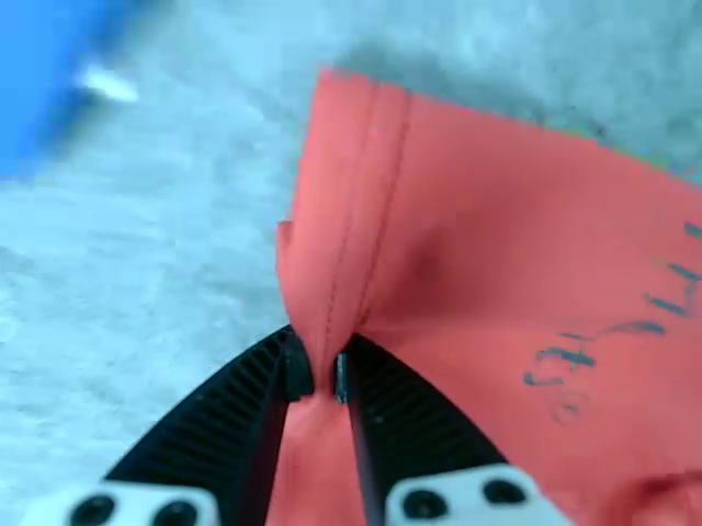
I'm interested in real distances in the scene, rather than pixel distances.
Input: Compute the norm of the vector from the spot at pixel (87,41) to the spot at pixel (132,210).
Output: Between the spot at pixel (87,41) and the spot at pixel (132,210), the distance is 3.9 cm.
Input: Compute the depth of the spot at pixel (400,307) in camera coordinates.
Output: From the look of it, the spot at pixel (400,307) is 13.5 cm from the camera.
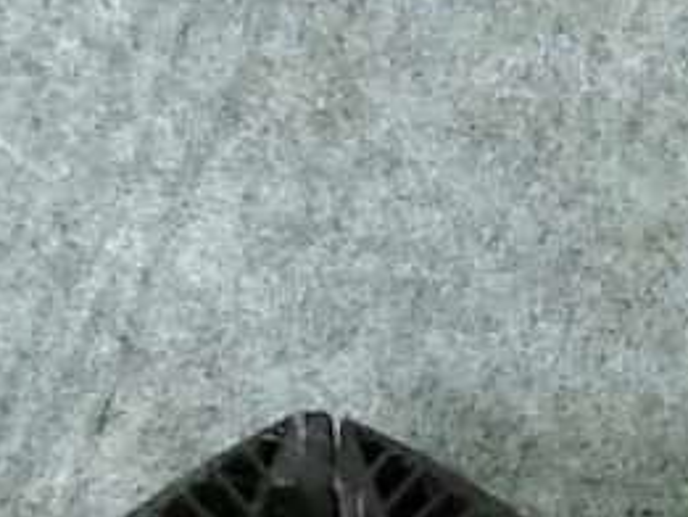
Input: Compute the norm of the vector from the spot at pixel (246,172) to the spot at pixel (112,91).
Output: Between the spot at pixel (246,172) and the spot at pixel (112,91), the distance is 2.1 cm.
Input: Compute the depth of the spot at pixel (639,309) in camera coordinates.
Output: From the look of it, the spot at pixel (639,309) is 14.1 cm from the camera.
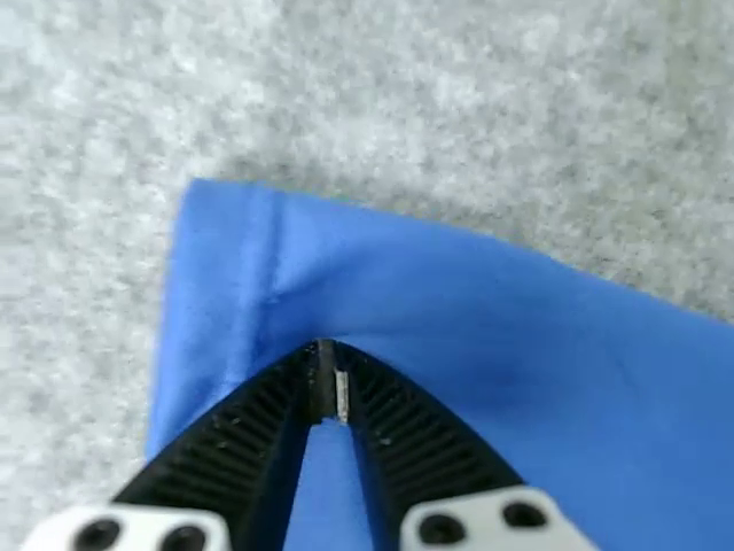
Input: Compute the norm of the vector from the spot at pixel (151,294) to the spot at pixel (648,185).
Output: Between the spot at pixel (151,294) and the spot at pixel (648,185), the distance is 11.0 cm.
Input: Compute the depth of the spot at pixel (151,294) in camera coordinates.
Output: From the look of it, the spot at pixel (151,294) is 11.4 cm from the camera.
